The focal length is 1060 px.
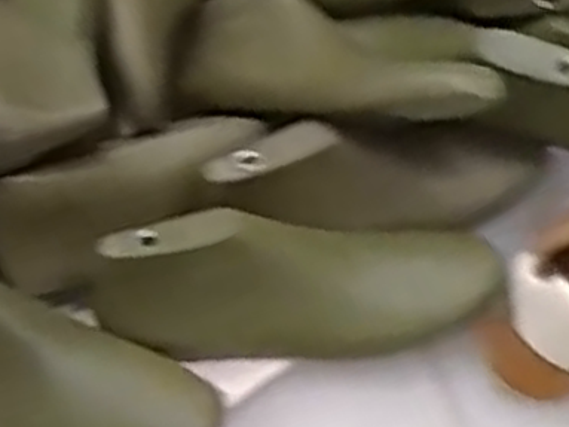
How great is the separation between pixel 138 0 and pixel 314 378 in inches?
12.98

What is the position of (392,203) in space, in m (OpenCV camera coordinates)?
(0.076, -0.007, 0.753)

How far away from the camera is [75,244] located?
0.687 metres

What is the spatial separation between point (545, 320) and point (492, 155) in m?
0.169

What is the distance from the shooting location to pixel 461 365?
2.311 ft

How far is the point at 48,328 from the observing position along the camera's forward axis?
672 mm

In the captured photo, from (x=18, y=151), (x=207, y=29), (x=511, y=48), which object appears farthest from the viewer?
(x=207, y=29)

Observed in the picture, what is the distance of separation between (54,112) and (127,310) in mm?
139

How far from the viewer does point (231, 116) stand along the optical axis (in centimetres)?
77.6

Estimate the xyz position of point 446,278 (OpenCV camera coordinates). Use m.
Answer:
(0.108, 0.044, 0.722)

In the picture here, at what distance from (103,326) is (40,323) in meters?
0.053

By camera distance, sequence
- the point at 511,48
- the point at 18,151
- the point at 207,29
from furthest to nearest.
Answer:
1. the point at 207,29
2. the point at 511,48
3. the point at 18,151

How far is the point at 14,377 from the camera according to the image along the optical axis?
2.180 feet

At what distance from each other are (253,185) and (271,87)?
0.359 ft

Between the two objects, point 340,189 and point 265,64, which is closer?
point 340,189

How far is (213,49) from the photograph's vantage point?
80.9 cm

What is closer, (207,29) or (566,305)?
(566,305)

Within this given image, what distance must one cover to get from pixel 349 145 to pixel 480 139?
131 millimetres

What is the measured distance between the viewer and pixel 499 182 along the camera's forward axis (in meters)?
0.813

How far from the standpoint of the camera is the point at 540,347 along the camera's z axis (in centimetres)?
69.8

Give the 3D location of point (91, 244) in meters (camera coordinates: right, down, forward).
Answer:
(-0.125, 0.020, 0.678)

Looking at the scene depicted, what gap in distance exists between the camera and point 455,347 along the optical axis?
715mm
